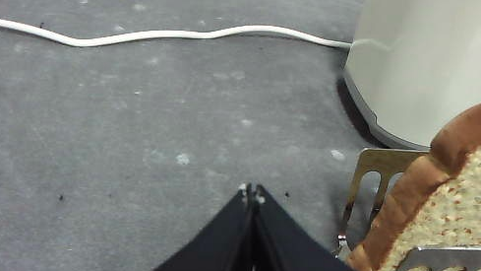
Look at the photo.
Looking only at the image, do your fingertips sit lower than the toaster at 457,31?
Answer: Yes.
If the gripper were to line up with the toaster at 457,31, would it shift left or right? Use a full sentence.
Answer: The toaster at 457,31 is positioned to the gripper's right.
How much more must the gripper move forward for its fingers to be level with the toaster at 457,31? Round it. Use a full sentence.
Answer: The forward distance from the fingertips along the tool axis to the toaster at 457,31 is 0.18 m.
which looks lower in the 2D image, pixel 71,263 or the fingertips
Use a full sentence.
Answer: Pixel 71,263 is lower in the 2D image.
